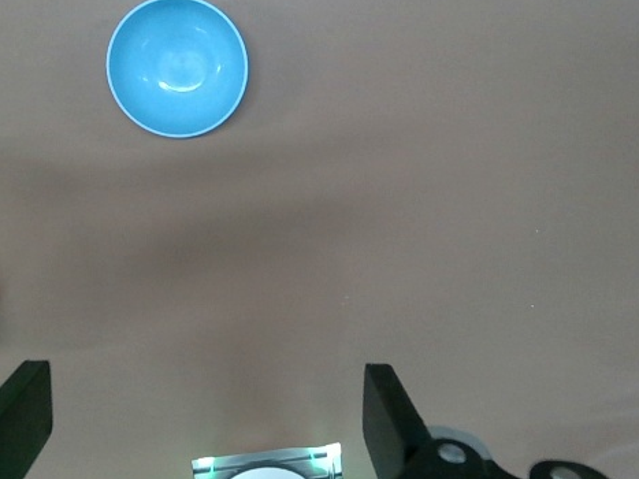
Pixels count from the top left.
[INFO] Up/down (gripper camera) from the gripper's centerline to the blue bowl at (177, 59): up
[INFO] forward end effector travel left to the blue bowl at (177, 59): 39.7cm
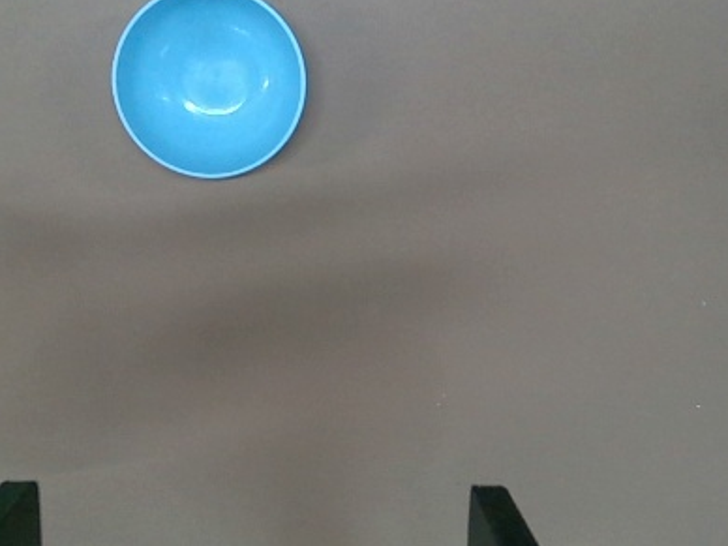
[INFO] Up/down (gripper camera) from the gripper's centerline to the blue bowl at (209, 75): up
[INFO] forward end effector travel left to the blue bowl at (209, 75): 39.9cm
